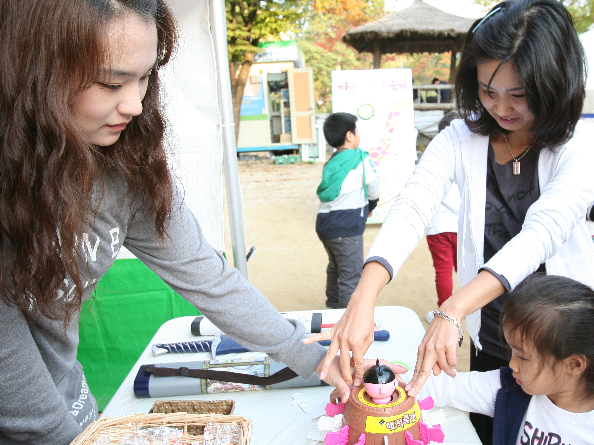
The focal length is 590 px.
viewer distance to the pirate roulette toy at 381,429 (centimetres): 87
